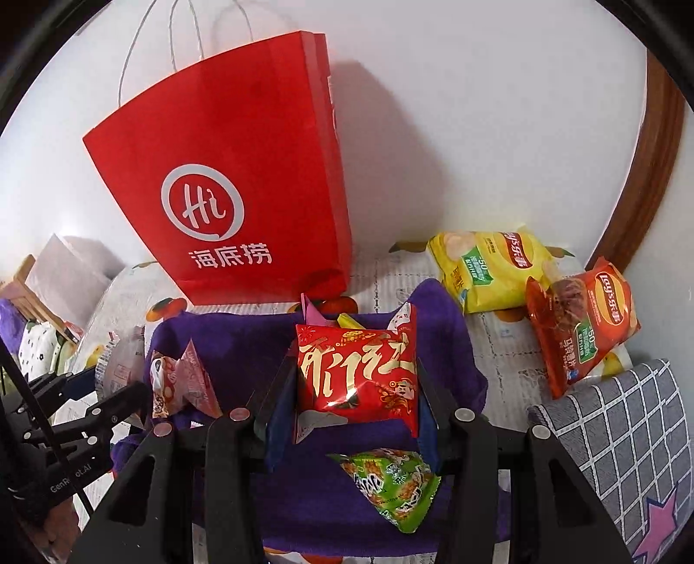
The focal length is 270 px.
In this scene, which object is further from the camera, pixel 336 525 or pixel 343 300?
pixel 343 300

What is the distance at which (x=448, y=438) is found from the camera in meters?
0.07

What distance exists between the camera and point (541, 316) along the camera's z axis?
22.6 cm

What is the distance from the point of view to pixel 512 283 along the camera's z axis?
25.7 cm

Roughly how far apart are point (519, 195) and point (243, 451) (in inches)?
15.81

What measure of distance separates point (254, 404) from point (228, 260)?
0.21 m

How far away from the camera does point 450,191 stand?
31.1 cm

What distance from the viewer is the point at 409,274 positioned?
0.33 meters

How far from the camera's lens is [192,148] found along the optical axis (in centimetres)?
15.0

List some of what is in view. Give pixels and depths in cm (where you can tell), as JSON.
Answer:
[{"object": "orange chip bag", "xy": [581, 321], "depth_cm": 19.8}, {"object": "pinkish triangular packet", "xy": [182, 382], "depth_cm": 19.3}, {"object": "grey checked cushion", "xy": [616, 434]}, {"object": "red foil snack packet", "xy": [358, 373], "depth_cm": 9.3}, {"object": "yellow chip bag", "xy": [495, 269], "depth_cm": 26.0}]

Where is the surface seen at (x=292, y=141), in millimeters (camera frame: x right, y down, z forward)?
(-41, -106, 158)

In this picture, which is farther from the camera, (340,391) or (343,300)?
(343,300)

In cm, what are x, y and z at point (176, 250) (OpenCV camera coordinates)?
(-19.0, -4.9, 23.9)

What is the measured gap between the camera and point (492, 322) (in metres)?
0.27

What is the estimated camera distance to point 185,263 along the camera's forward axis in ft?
0.84

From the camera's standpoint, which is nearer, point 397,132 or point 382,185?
point 397,132

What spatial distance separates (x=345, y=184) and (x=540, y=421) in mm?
333

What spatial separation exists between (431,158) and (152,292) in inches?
18.25
